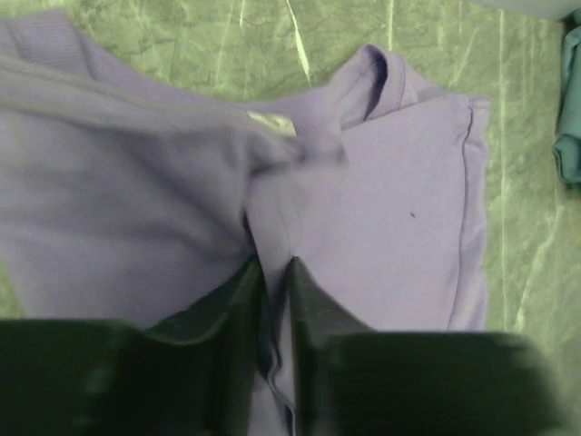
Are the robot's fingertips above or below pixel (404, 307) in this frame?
above
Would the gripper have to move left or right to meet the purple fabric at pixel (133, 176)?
left
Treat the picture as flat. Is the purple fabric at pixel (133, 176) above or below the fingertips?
above
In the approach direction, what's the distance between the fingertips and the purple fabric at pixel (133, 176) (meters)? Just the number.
0.011
